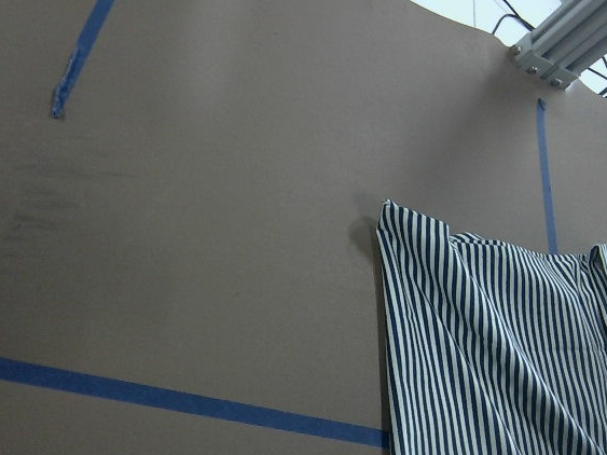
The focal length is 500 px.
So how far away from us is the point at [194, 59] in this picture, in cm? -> It's 36.2 cm away.
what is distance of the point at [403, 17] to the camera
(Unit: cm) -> That's 47.4 cm.
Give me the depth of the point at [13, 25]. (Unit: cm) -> It's roughly 31.9 cm from the lens.
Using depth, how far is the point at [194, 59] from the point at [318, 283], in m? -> It's about 0.183 m.
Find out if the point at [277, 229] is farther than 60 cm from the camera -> no
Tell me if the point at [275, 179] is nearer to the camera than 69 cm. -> yes
